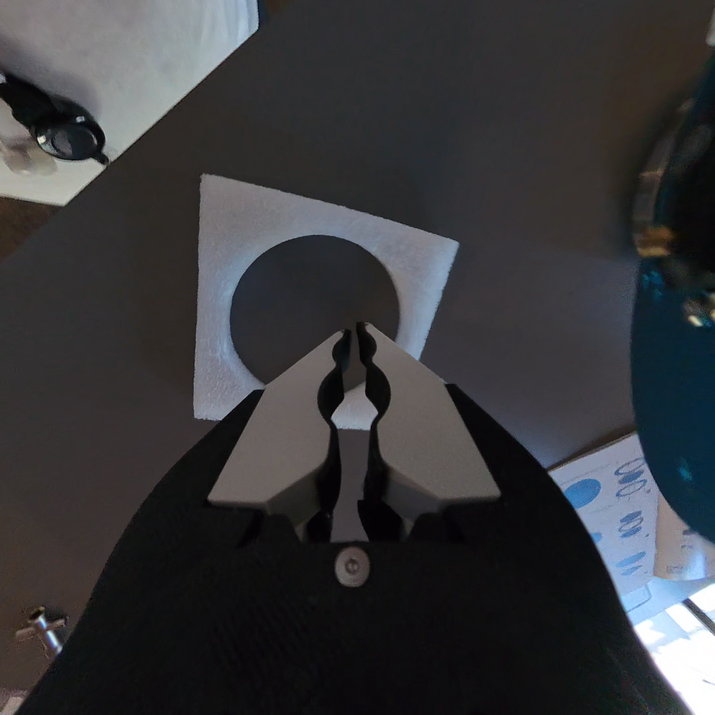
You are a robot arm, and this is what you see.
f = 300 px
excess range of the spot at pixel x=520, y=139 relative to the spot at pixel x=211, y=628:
101 mm
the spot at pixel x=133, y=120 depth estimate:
159 mm
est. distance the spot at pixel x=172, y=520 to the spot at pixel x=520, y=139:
199 mm
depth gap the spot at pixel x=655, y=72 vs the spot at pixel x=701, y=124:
80 mm
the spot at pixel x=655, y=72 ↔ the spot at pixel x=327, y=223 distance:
172 mm
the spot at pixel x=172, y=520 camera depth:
61 mm
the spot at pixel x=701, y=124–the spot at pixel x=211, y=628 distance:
129 mm
